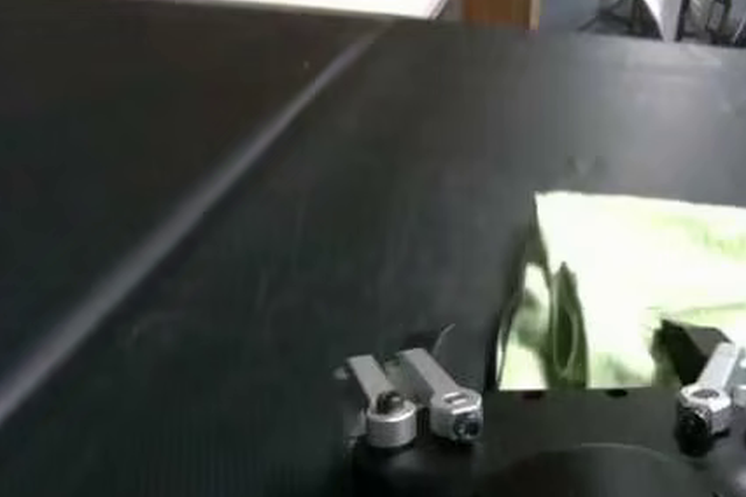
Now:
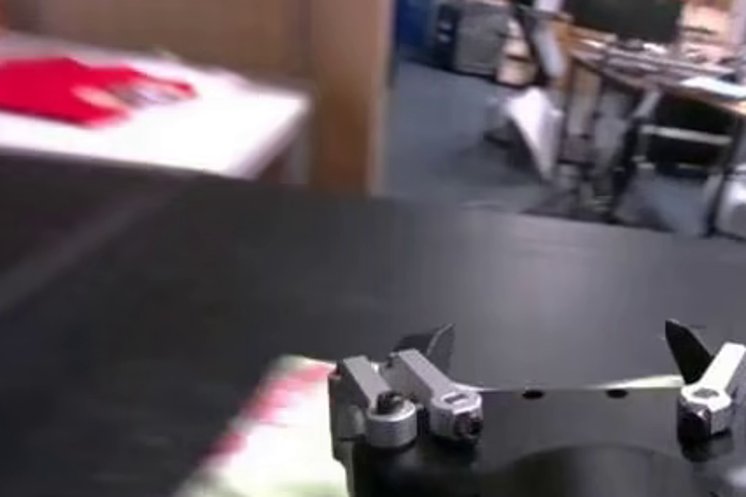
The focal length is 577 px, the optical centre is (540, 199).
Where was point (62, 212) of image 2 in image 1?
[299, 48]
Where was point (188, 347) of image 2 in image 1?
[463, 154]
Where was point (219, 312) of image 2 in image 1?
[477, 127]
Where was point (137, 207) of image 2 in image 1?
[360, 44]
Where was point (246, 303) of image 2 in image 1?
[497, 120]
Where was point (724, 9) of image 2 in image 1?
out of view
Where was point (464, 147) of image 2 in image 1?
[581, 23]
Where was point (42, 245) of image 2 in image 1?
[298, 74]
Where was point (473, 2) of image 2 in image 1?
out of view
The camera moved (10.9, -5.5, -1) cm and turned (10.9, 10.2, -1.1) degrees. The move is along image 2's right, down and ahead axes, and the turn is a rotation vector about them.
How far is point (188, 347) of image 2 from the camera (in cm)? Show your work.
Match in image 1: (463, 154)
Lens distortion: small
Corrected for the turn = (463, 154) rotated by (-10.9, -10.2, 1.1) degrees = (354, 262)
Parallax in x = 354 - 188 = 166 px
Pixels from centre = 354 - 540 = -186 px
Depth = (focal length · move right - pixels from centre · move ahead) / parallax = (577 · 10.9 - (-186) · (-1)) / 166 = (6289.3 - 186) / 166 = 6103.3 / 166 = 36.8 cm
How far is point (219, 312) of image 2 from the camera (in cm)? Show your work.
Match in image 1: (477, 127)
Lens distortion: small
Corrected for the turn = (477, 127) rotated by (-10.9, -10.2, 1.1) degrees = (371, 235)
Parallax in x = 371 - 219 = 152 px
Pixels from centre = 371 - 540 = -169 px
Depth = (focal length · move right - pixels from centre · move ahead) / parallax = (577 · 10.9 - (-169) · (-1)) / 152 = (6289.3 - 169) / 152 = 6120.3 / 152 = 40.3 cm
